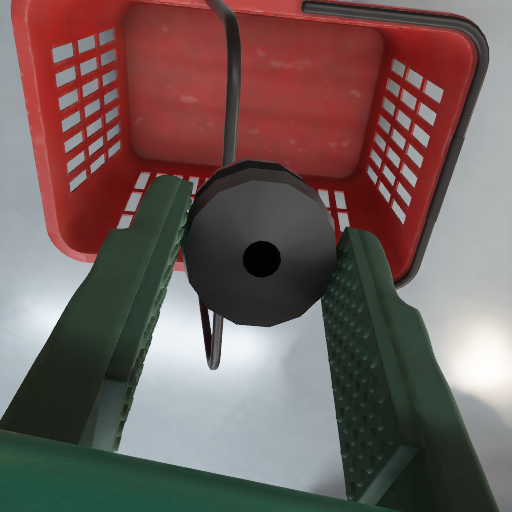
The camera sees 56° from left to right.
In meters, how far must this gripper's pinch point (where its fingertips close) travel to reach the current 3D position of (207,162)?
0.608

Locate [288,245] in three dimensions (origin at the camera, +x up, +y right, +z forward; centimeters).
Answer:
(0.3, 0.8, 12.2)

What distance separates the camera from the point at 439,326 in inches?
35.63

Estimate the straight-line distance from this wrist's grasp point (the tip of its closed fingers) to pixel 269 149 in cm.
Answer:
59.4

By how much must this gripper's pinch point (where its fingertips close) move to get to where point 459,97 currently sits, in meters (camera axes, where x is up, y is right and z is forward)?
(0.139, 0.191, 0.308)

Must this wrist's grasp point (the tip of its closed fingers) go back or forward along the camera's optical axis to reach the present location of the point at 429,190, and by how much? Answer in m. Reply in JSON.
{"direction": "forward", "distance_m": 0.361}

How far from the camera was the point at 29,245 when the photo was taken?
2.727 ft

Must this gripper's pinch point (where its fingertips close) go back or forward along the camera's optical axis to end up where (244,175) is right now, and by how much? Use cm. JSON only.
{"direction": "back", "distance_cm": 2.2}

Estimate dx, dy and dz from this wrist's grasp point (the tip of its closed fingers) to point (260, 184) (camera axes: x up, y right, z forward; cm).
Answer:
(0.6, 0.0, -2.7)

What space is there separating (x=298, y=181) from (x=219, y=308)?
1.56 inches

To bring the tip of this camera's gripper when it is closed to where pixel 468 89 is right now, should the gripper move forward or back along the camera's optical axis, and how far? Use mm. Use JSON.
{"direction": "forward", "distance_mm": 302}

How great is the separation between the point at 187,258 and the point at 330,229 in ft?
0.123

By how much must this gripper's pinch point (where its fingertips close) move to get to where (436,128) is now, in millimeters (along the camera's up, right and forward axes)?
(120, 185, 350)

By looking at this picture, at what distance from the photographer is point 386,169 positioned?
73.7 cm

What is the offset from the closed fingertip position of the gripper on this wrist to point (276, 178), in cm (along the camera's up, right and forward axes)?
(0.8, 0.4, -2.4)

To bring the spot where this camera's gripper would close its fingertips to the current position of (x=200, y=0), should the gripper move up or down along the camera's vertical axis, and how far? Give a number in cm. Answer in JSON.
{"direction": "up", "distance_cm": 20.9}

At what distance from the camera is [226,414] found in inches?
41.77

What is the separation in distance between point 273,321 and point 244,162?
2.01 inches

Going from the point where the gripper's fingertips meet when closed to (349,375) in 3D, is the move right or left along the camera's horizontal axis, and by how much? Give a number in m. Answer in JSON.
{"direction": "right", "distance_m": 0.018}

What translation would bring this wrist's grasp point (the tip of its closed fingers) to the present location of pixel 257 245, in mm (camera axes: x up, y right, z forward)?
(-8, -1, 8)
